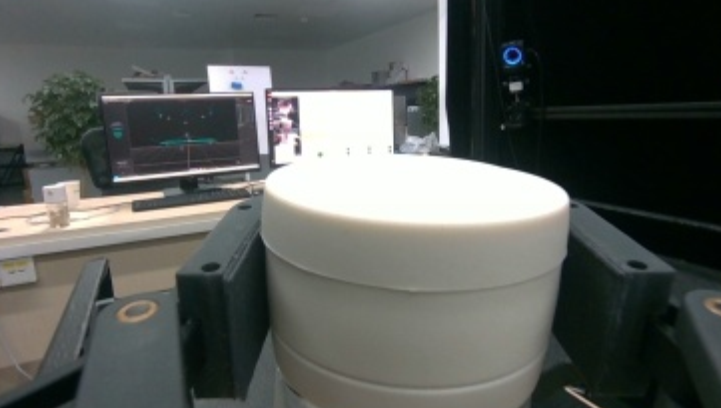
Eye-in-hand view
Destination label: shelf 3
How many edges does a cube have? Twelve edges
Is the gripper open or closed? Partly open, around an object
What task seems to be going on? The gripper seems to be grasping or holding a round, pale object.
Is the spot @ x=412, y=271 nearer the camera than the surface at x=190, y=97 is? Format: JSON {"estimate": true}
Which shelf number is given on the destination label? The destination label gives shelf number 3.
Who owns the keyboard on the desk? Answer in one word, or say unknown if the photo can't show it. Unknown
